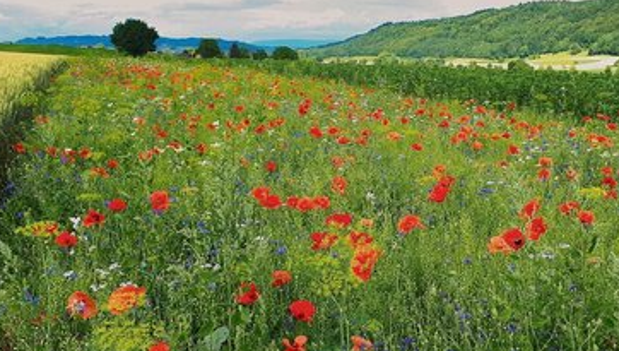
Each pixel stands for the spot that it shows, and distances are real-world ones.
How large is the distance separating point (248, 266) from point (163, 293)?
117 centimetres

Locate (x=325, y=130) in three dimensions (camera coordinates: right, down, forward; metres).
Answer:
(0.26, -0.67, 9.76)

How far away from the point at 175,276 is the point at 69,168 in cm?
298

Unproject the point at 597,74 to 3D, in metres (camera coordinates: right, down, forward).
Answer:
(11.71, -4.10, 25.10)

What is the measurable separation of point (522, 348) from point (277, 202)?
62.1 inches

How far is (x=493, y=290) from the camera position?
12.4 feet

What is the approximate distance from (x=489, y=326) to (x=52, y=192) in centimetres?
431

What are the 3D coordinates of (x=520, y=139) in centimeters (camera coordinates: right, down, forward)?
(334, -56, 993)

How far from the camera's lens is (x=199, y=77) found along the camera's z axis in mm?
19540

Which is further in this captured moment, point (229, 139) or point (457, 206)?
point (229, 139)

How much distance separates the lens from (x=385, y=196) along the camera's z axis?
589cm

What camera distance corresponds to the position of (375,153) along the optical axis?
794cm

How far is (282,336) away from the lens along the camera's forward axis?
3756mm

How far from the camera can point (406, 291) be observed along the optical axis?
4117 millimetres

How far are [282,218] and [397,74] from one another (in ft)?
83.7

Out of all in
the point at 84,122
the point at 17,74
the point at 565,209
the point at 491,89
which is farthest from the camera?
the point at 491,89

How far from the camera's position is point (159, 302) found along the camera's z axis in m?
4.23

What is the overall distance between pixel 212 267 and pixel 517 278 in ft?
5.74

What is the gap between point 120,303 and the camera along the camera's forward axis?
2.96 m

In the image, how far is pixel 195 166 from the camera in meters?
6.68

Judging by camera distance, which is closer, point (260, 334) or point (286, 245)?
point (260, 334)

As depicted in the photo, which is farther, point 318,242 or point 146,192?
point 146,192

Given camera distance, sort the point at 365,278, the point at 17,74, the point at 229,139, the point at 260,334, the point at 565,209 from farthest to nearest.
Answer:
1. the point at 17,74
2. the point at 229,139
3. the point at 565,209
4. the point at 260,334
5. the point at 365,278
